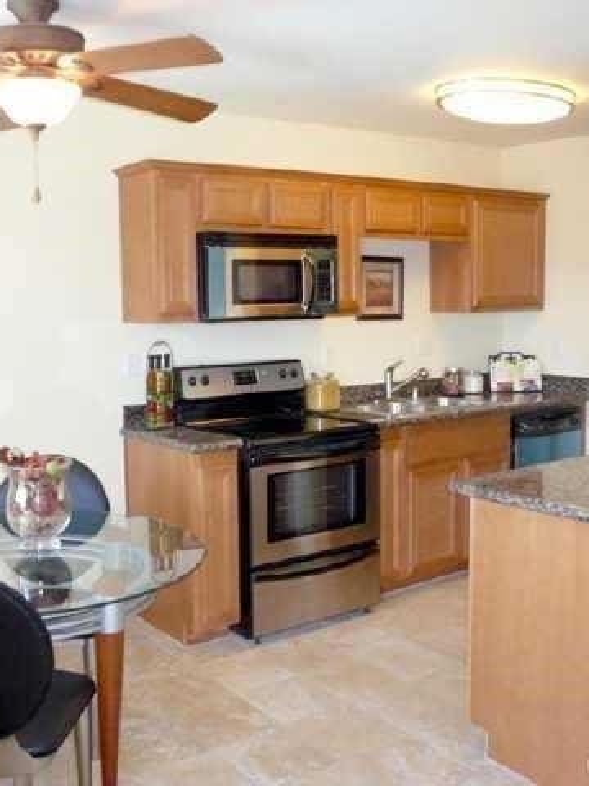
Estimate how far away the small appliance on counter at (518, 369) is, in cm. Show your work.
Endpoints: (488, 373), (542, 373)
True span ≈ 32.9 cm
Span in the image = 542 - 488 = 54 px
Focal length ≈ 870 px
Distance = focal length × true span / span in the image = 870 × 32.9 / 54 = 530.1 cm
